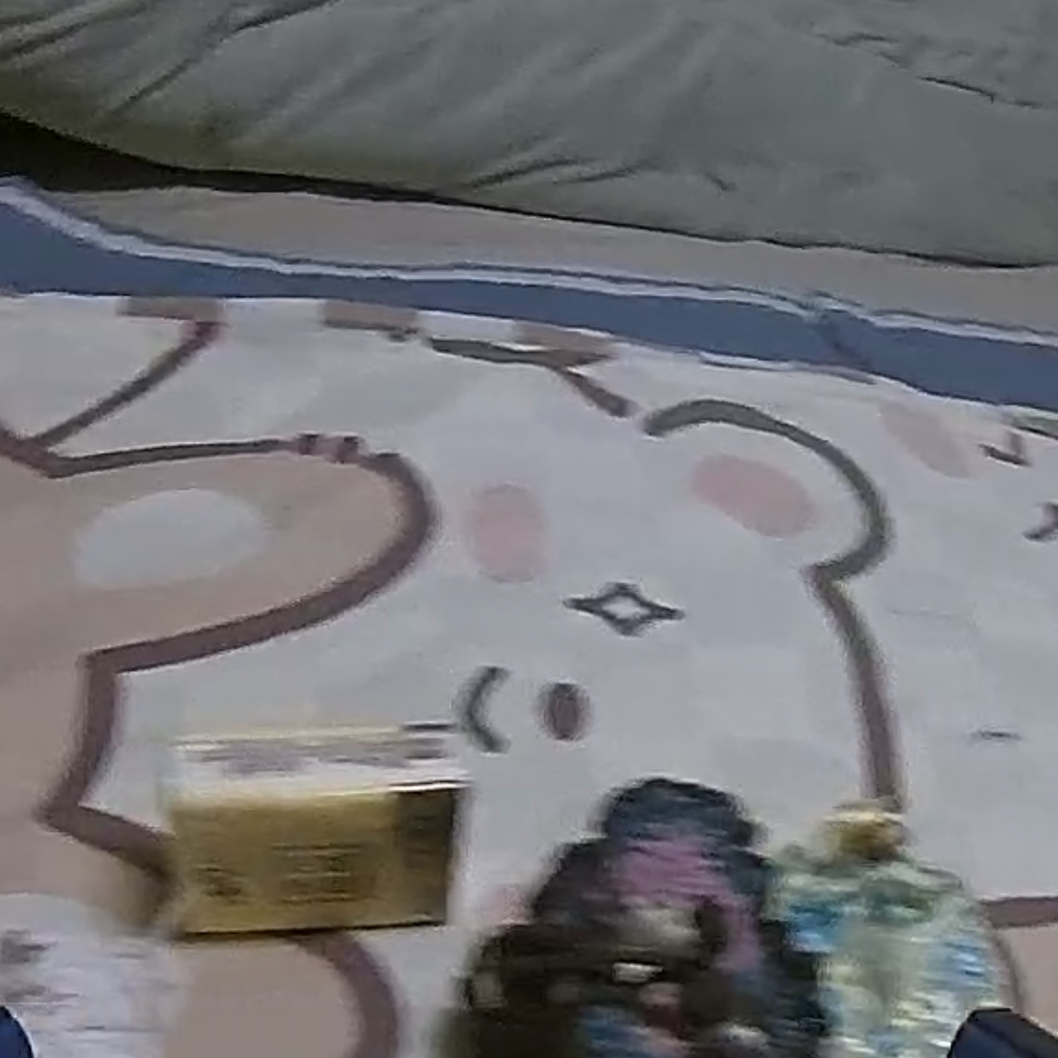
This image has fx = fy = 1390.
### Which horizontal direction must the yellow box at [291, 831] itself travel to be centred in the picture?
Right

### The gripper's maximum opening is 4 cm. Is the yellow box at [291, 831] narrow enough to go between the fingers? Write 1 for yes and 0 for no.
0

